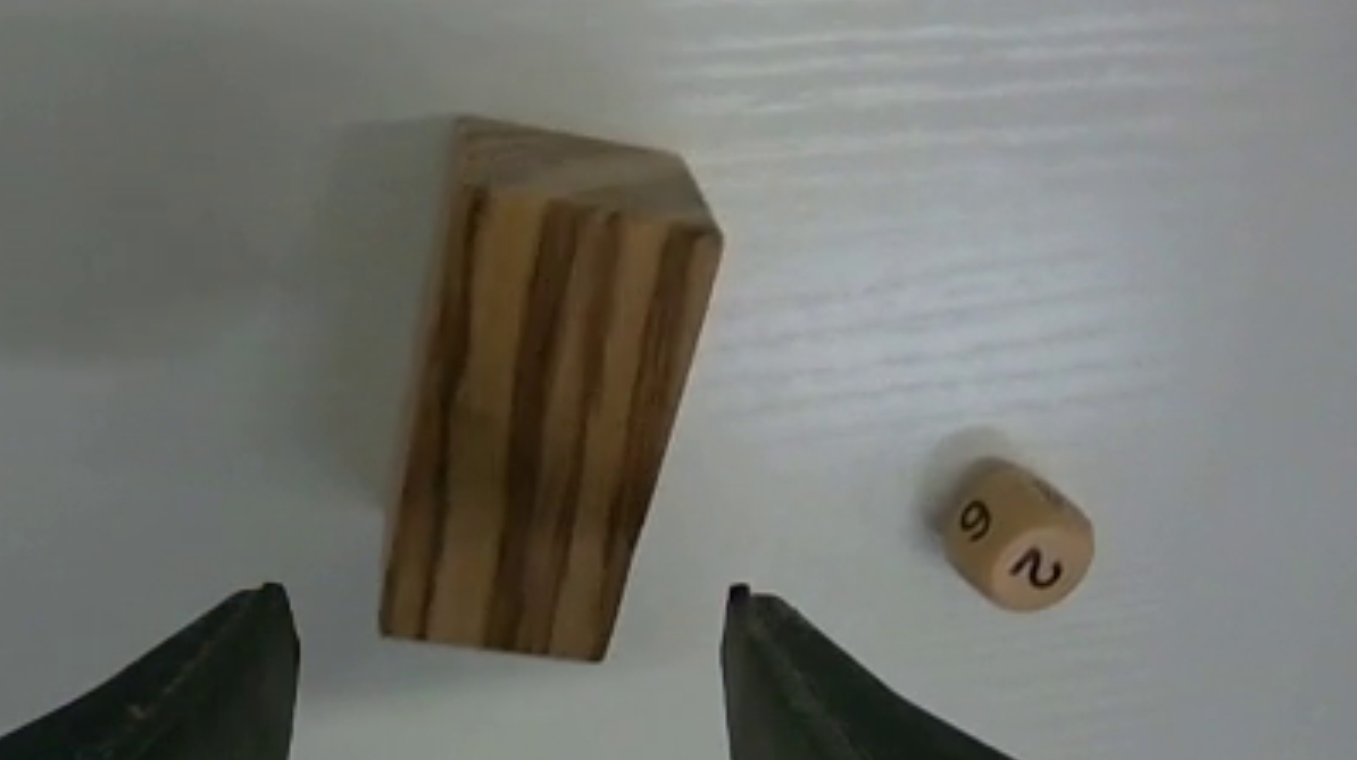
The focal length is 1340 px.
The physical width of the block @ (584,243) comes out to 3.0 cm.
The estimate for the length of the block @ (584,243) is 6.3 cm.
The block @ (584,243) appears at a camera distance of 14.3 cm.
